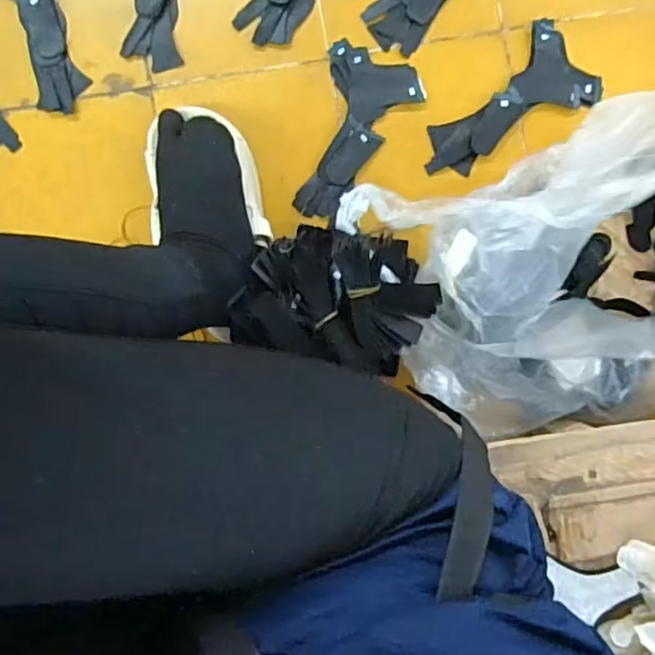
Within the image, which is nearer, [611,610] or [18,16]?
[611,610]

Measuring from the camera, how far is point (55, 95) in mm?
629

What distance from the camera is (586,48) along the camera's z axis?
0.66m

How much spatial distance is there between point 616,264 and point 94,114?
1.920ft

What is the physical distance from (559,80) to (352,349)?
1.236 feet

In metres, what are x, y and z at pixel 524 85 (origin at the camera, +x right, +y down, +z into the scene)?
(0.214, -0.263, 0.652)

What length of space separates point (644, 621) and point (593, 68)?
0.55 meters

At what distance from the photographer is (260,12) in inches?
25.18

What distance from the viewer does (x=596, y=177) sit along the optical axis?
480mm

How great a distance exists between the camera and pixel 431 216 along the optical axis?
0.59m

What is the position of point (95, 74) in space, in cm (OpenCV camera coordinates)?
(-24.3, -26.6, 63.2)

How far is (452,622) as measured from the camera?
0.32 meters

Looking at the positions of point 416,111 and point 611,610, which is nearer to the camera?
point 611,610

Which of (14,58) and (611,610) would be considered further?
(14,58)

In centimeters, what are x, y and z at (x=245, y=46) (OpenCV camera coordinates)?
(-8.8, -30.2, 64.4)

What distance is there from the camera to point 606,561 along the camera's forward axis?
1.825 ft

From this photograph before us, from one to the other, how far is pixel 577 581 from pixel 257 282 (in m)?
0.39

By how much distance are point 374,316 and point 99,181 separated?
33.0 cm

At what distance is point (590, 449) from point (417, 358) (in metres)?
0.18

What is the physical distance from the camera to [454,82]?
654mm

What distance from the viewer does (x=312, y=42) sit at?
649 millimetres
